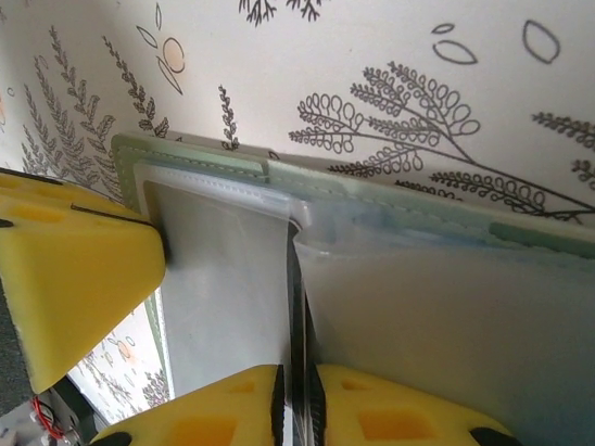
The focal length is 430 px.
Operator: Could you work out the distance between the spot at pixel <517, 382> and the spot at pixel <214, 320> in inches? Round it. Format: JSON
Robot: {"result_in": 3}
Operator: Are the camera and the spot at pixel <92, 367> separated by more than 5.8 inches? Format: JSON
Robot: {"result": true}
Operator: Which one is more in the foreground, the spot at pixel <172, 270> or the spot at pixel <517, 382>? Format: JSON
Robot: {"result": "spot at pixel <517, 382>"}
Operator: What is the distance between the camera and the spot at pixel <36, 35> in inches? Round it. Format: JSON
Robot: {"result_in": 5}
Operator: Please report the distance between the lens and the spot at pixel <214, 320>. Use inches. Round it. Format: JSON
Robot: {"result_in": 5}
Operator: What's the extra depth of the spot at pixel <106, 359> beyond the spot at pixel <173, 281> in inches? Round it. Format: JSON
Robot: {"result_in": 3}
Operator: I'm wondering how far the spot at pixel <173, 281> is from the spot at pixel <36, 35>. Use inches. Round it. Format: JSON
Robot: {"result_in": 3}
